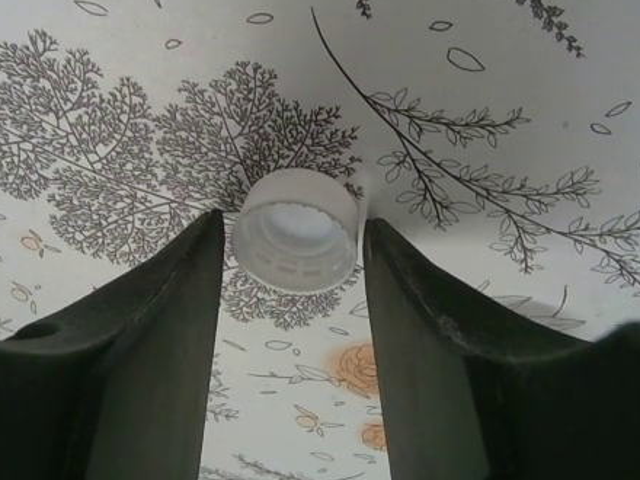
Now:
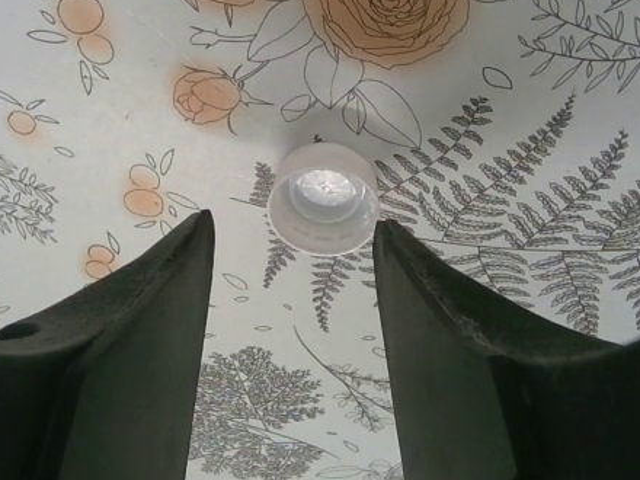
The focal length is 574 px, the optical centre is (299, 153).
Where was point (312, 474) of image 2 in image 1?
[343, 312]
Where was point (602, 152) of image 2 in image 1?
out of view
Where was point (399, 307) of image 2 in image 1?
on the gripper
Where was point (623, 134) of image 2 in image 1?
out of view
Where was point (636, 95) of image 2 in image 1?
out of view
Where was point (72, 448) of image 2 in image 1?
on the gripper
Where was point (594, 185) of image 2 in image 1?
out of view
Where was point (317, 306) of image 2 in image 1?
out of view
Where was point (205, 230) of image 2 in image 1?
on the gripper
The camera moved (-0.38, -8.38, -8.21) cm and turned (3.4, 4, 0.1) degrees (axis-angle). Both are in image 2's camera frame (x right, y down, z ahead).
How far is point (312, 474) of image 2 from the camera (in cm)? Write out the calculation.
In image 1: (343, 312)
Lens distortion: small
Corrected for the turn = (343, 312) rotated by (-3.4, -4, -0.1) degrees = (304, 349)
Disparity in y = 349 − 474 = -125 px
Pixels from centre = 349 − 153 = 196 px
Depth = (focal length × move down − pixels from centre × move ahead) ÷ disparity = (574 × (-8.38) − 196 × (-8.21)) ÷ (-125) = (-4810.12 − (-1609.16)) ÷ (-125) = -3200.96 ÷ (-125) = 25.6 cm
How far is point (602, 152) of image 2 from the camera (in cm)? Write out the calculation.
In image 1: out of view, so can't triangulate
Depth by eye ≈ 15.4 cm
